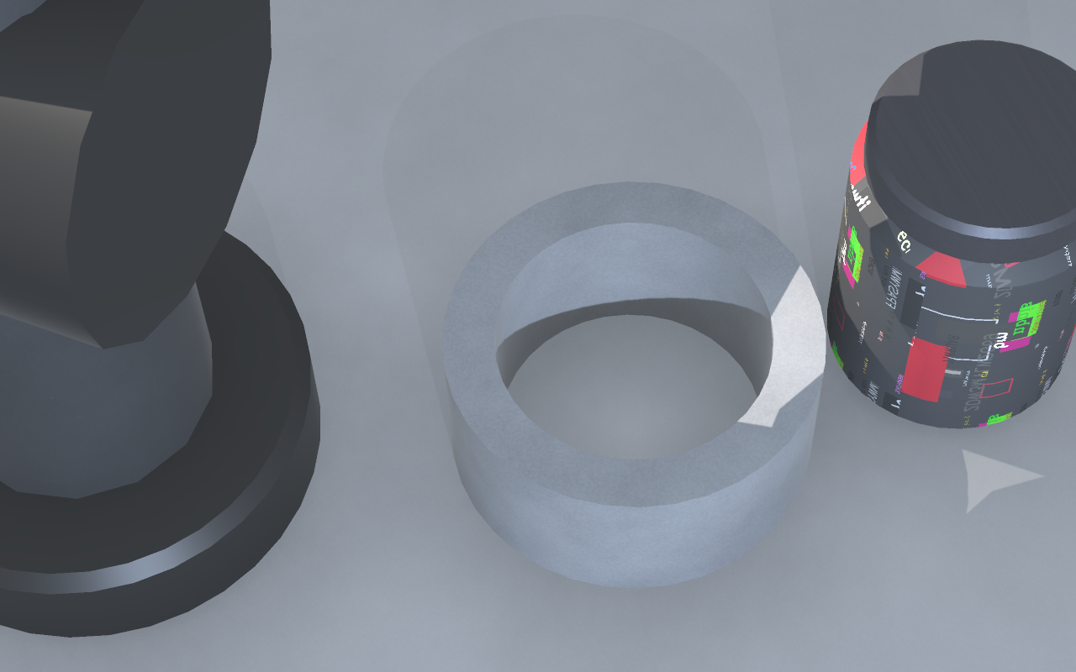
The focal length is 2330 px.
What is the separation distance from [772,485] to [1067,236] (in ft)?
0.337

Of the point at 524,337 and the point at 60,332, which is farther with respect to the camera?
the point at 524,337

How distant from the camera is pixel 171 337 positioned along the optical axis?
1.959 ft

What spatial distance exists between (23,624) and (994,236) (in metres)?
0.279

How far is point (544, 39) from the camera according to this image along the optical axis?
2.457 ft

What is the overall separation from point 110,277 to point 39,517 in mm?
135

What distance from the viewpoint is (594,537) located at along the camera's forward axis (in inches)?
24.46

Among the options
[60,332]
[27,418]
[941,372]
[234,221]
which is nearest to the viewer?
[60,332]

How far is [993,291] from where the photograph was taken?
0.602 metres

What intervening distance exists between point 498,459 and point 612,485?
0.031 meters

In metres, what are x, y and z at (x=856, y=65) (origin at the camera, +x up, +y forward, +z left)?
(0.086, 0.741, -0.101)

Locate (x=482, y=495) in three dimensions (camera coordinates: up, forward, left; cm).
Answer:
(-4.4, 64.3, 1.5)

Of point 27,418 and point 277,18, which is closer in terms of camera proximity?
point 27,418

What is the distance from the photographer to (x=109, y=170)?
1.605 feet

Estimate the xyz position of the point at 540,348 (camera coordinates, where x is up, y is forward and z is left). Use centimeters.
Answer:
(-0.4, 68.7, -0.1)

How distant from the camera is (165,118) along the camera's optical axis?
0.508m

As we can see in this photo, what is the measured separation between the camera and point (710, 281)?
2.176ft

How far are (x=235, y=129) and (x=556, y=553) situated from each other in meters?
0.159

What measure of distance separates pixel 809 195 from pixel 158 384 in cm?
22.1

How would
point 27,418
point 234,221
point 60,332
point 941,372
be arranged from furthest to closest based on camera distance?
point 234,221
point 941,372
point 27,418
point 60,332

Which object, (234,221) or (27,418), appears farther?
(234,221)

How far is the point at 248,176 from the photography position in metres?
0.722

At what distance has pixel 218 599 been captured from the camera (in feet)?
2.117
